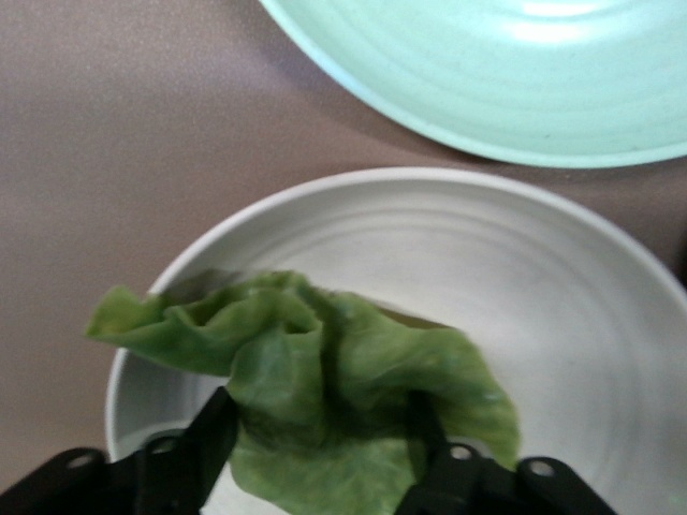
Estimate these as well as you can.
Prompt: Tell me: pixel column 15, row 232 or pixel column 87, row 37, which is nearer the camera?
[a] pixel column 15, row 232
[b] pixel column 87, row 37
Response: b

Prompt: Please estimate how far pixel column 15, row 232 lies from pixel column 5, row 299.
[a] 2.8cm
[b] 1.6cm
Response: a

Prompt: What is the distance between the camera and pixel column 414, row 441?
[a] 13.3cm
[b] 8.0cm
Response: a

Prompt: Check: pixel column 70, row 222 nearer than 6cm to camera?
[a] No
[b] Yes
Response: a

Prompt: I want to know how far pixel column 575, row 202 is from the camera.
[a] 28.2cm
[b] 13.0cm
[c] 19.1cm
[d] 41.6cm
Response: b

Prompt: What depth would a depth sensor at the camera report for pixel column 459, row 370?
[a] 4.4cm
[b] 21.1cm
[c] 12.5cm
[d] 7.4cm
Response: c

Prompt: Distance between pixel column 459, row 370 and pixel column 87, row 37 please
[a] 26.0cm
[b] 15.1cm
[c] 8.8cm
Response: b

